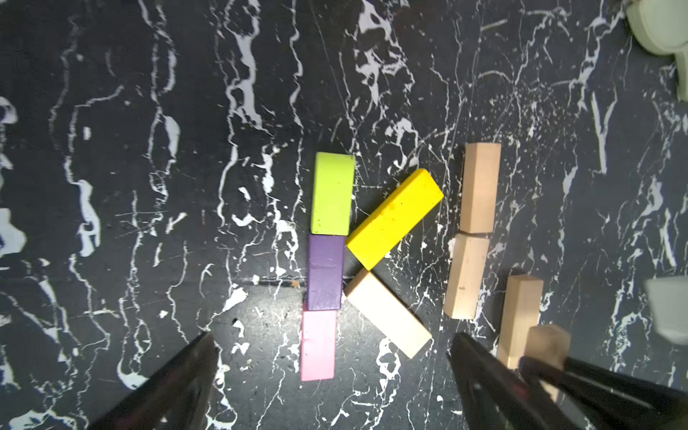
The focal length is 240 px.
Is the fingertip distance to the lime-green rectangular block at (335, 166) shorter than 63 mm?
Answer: nope
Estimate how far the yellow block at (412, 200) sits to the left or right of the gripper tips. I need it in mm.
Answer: right: 64
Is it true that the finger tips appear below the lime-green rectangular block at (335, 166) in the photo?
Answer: yep
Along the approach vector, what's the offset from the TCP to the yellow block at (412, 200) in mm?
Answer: 123
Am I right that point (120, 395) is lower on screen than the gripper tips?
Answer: yep
